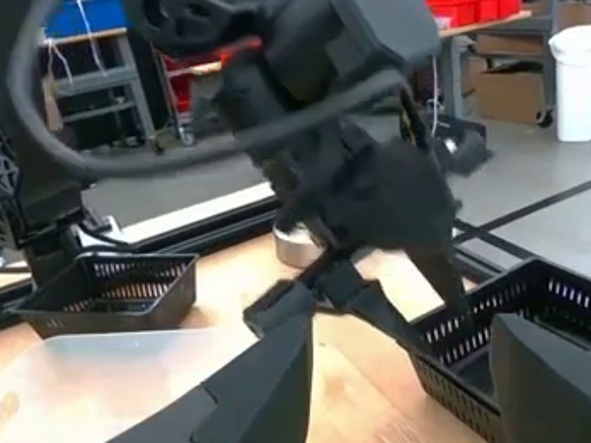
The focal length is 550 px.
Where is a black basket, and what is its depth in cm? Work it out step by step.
Pixel: (114, 292)
Edge pixels: (28, 299), (195, 287)
Apparent span = sqrt((195 - 28)**2 + (299 - 287)**2) = 167 px
Physical span ~ 17.4 cm
Distance from the camera = focal length * physical span / apparent span = 550 * 17.4 / 167 = 57.3 cm
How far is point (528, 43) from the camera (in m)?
3.276
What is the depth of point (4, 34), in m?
0.440
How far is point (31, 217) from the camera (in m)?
0.558
